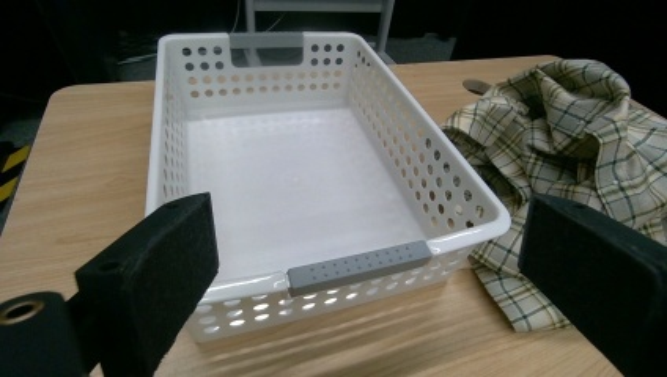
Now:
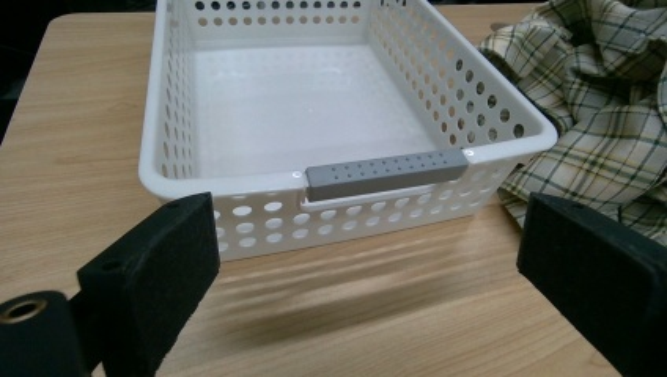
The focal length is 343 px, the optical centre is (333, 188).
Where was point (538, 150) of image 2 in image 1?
[493, 236]
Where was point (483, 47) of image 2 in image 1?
[449, 125]
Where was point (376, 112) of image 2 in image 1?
[357, 178]
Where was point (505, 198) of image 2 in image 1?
[475, 263]
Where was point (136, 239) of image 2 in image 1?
on the gripper
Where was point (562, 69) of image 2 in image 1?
[521, 142]
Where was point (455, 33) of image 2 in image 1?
[423, 115]
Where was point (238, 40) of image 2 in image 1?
[228, 108]
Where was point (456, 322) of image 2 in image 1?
out of view
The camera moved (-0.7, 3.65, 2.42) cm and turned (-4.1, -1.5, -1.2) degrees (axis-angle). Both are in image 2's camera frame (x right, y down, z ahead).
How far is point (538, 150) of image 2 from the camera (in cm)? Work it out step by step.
Same point in image 1: (493, 236)
Lens distortion: small
Corrected for the turn = (493, 236) rotated by (4.1, 1.5, 1.2) degrees = (502, 215)
Parallax in y = 215 − 150 = 65 px
Pixels from centre = 215 − 188 = 27 px
Depth = (focal length × move down − pixels from centre × move ahead) / parallax = (343 × 3.65 − 27 × 2.42) / 65 = (1251.95 − 65.34) / 65 = 1186.61 / 65 = 18.3 cm
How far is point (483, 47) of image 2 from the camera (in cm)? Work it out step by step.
Same point in image 1: (449, 125)
Lens distortion: small
Corrected for the turn = (449, 125) rotated by (4.1, 1.5, 1.2) degrees = (463, 101)
Parallax in y = 101 − 47 = 54 px
Pixels from centre = 101 − 188 = -87 px
Depth = (focal length × move down − pixels from centre × move ahead) / parallax = (343 × 3.65 − (-87) × 2.42) / 54 = (1251.95 − (-210.54)) / 54 = 1462.49 / 54 = 27.1 cm
